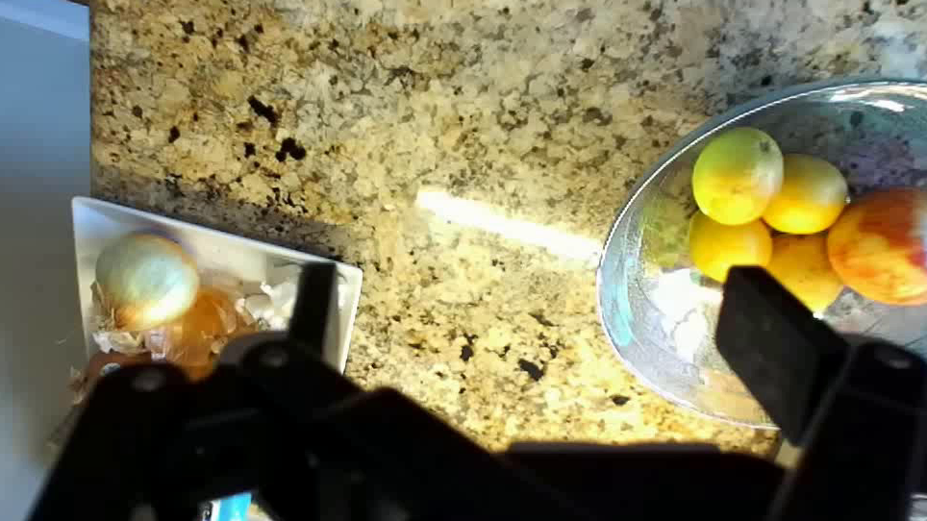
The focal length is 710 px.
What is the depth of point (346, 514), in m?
0.100
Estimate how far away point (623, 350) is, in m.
0.544
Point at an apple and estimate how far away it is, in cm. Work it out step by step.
Position in the image: (890, 250)
Edges: (881, 189), (898, 305)
Span in the image = sqrt((898 - 881)^2 + (305 - 189)^2) = 117 px
Physical span ≈ 8.0 cm
Depth = focal length * physical span / span in the image = 710 * 8.0 / 117 = 48.5 cm
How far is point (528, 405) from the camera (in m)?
0.728
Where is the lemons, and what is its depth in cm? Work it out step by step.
Position in the image: (807, 194)
Edges: (794, 233), (823, 160)
Span in the image = sqrt((823 - 794)^2 + (233 - 160)^2) = 79 px
Physical span ≈ 5.5 cm
Depth = focal length * physical span / span in the image = 710 * 5.5 / 79 = 49.4 cm
